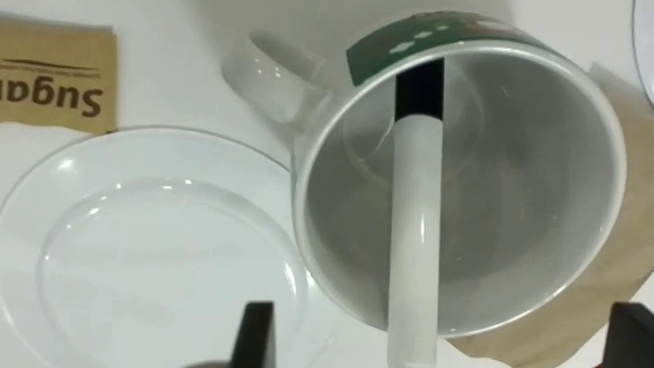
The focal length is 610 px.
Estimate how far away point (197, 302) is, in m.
0.329
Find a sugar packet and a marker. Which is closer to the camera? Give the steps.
Sugar packet: at (40, 74), depth ≈ 25.8 cm
Marker: at (415, 228), depth ≈ 21.7 cm
Comparison: 21.7 < 25.8
Answer: marker
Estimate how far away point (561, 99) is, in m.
0.224
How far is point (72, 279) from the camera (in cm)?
31.4
